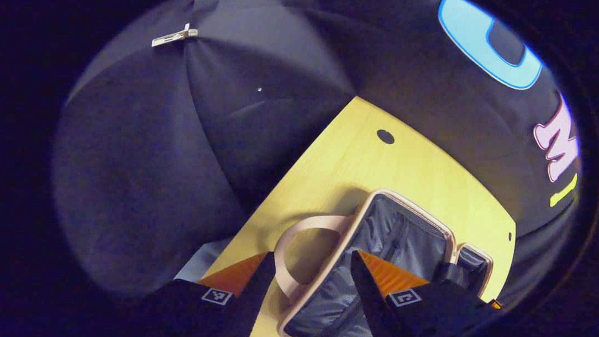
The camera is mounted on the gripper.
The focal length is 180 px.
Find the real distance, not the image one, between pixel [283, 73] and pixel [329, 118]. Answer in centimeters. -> roughly 25.0 cm
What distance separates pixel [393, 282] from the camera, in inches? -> roughly 2.9 in
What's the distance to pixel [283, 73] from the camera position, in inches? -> roughly 16.3 in
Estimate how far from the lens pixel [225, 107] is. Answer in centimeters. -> roughly 39.7 cm
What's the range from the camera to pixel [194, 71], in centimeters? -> roughly 28.2 cm
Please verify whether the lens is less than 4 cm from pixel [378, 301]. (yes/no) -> no
